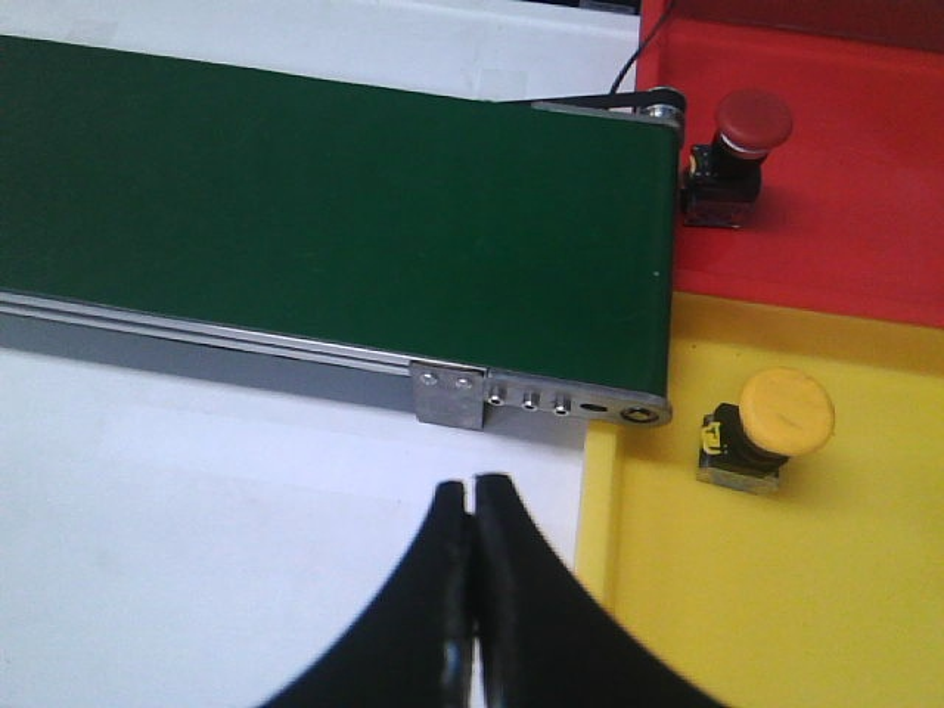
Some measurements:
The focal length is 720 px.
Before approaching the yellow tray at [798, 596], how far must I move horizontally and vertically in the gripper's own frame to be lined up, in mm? right by 147 mm / down by 157 mm
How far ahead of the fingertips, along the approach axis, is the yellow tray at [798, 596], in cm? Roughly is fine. 17 cm
